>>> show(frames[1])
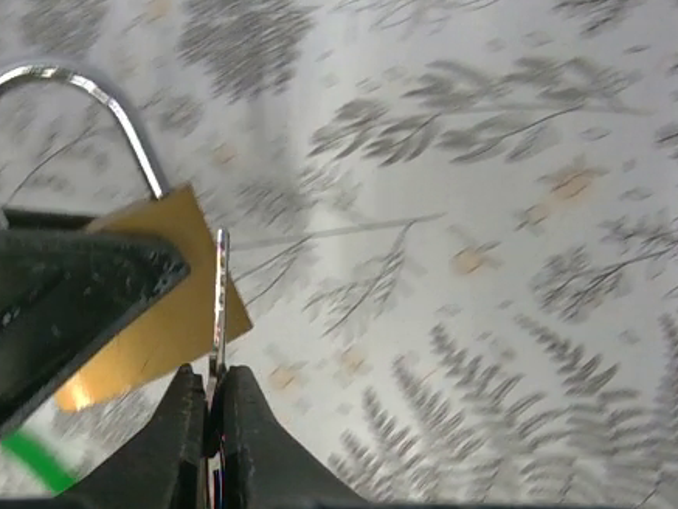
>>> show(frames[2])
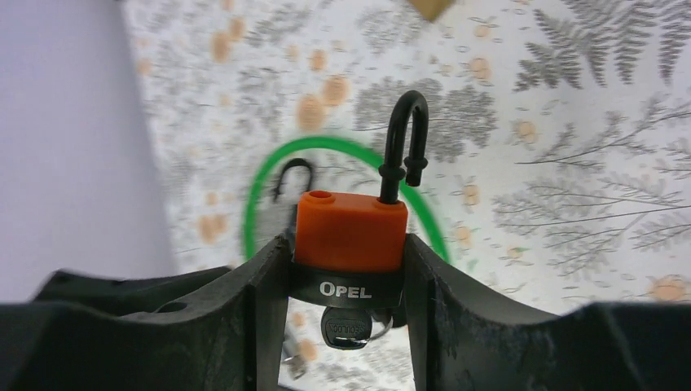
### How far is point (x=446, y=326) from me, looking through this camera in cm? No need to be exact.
About 8 cm from the camera.

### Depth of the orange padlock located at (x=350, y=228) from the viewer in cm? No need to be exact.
That's 13 cm.

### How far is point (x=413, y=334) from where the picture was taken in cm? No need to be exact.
11 cm.

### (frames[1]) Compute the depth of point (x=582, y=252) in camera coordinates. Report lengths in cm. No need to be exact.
24 cm from the camera.

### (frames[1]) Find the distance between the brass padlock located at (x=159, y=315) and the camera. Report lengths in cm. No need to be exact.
Depth: 19 cm.

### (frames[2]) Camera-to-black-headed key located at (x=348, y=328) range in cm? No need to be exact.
Close to 15 cm.

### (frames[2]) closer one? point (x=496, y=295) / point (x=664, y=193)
Point (x=496, y=295) is nearer.

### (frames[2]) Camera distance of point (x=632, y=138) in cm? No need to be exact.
22 cm or so.

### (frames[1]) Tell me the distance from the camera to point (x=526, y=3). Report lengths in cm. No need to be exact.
24 cm or so.

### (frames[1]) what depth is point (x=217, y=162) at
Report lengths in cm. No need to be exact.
Somewhere near 28 cm.

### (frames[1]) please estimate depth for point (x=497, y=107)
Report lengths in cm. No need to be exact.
25 cm or so.

